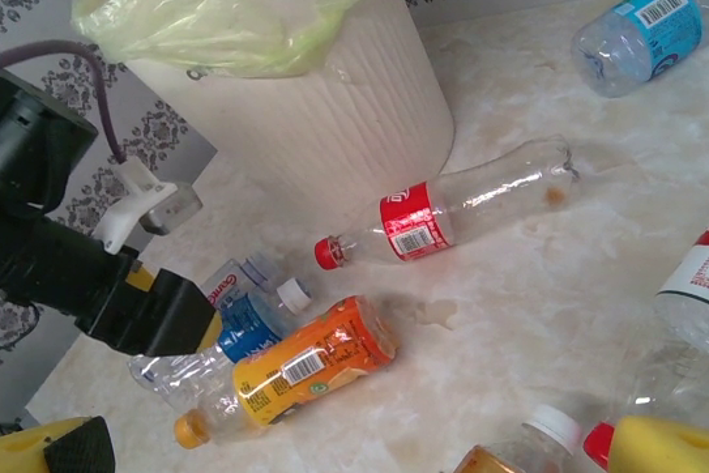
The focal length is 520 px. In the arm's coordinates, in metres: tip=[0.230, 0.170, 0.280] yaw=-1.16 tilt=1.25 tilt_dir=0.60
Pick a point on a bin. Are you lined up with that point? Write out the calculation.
Bin: pixel (320, 113)
Where the gripper would land, going straight down: below the picture
Error right in the picture: about -0.096 m
Error up in the picture: about 0.334 m
Picture right, in the arm's axes = (cos(yaw), sin(yaw)) = (cos(-1.16), sin(-1.16)) = (0.399, -0.917)
Picture up, in the arm's axes = (-sin(yaw), cos(yaw)) = (0.917, 0.399)
Move = error right * picture right + error up * picture up = -0.096 * (0.399, -0.917) + 0.334 * (0.917, 0.399) = (0.268, 0.221) m
New position = tip + move = (0.230, 0.170) + (0.268, 0.221) = (0.498, 0.391) m
Distance to move = sqrt(0.268^2 + 0.221^2) = 0.347 m
Lined up (within 0.02 m)? 0.347 >= 0.02, so no
